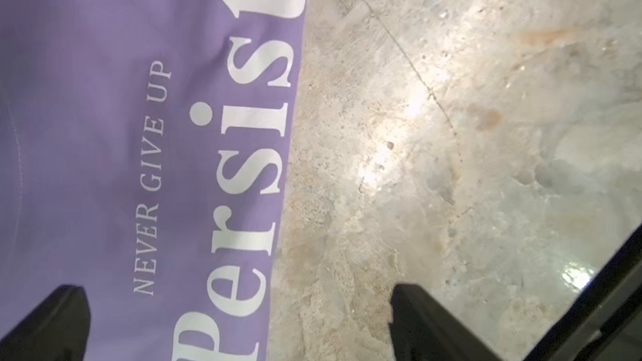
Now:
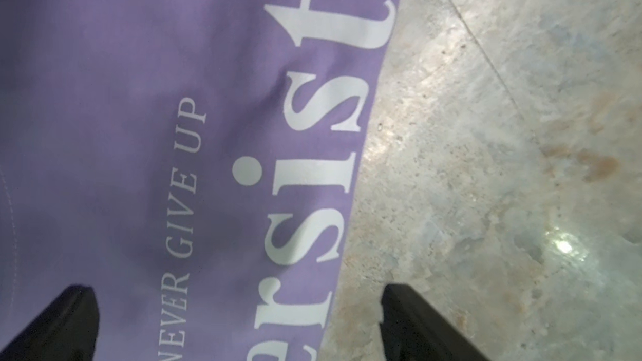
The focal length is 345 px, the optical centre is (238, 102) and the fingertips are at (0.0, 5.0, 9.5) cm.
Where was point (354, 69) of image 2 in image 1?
[279, 34]
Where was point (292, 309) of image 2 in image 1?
[242, 235]
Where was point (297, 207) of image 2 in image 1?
[242, 145]
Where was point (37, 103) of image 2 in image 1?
[44, 66]
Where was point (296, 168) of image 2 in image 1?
[240, 113]
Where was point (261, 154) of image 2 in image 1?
[211, 100]
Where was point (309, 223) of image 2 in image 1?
[253, 159]
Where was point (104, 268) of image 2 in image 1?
[90, 204]
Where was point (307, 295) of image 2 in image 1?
[254, 224]
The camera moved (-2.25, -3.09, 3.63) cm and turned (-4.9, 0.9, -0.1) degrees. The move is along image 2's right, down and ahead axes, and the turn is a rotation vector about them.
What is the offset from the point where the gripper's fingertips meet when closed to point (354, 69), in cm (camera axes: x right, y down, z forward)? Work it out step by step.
Same point in image 1: (279, 34)
Lens distortion: small
Corrected for the turn = (279, 34) rotated by (4.9, -0.9, 0.1) degrees = (274, 3)
Parallax in x = 274 − 354 = -80 px
Pixels from centre = 274 − 238 = 36 px
Depth = (focal length × move right − pixels from centre × move ahead) ÷ parallax = (345 × (-2.25) − 36 × 3.63) ÷ (-80) = (-776.25 − 130.68) ÷ (-80) = -906.93 ÷ (-80) = 11.3 cm
Right of the camera = (x − centre x) × depth ÷ focal length = (354 − 238) × 11.3 ÷ 345 = 3.8 cm
Down from the camera = (y − centre y) × depth ÷ focal length = (69 − 102) × 11.3 ÷ 345 = -1.1 cm
From the fingertips = (right, down, depth) − fingertips = (3.8, -1.1, 11.3) − (0.0, 5.0, 9.5) = (3.8, -6.1, 1.8) cm
Would the fingertips close on that exact spot? no
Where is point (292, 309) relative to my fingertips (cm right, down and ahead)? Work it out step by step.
Same point in image 1: (242, 235)
Lens distortion: small
Corrected for the turn = (242, 235) rotated by (4.9, -0.9, 0.1) degrees = (236, 202)
Parallax in y = 202 − 309 = -107 px
Pixels from centre = 202 − 102 = 100 px
Depth = (focal length × move down − pixels from centre × move ahead) ÷ parallax = (345 × (-3.09) − 100 × 3.63) ÷ (-107) = (-1066.05 − 363) ÷ (-107) = -1429.05 ÷ (-107) = 13.4 cm
Right of the camera ≈ 2.1 cm
Down from the camera ≈ 7.5 cm
From the fingertips = (right, down, depth) − fingertips = (2.1, 7.5, 13.4) − (0.0, 5.0, 9.5) = (2.1, 2.5, 3.9) cm
Would the fingertips close on that exact spot? no
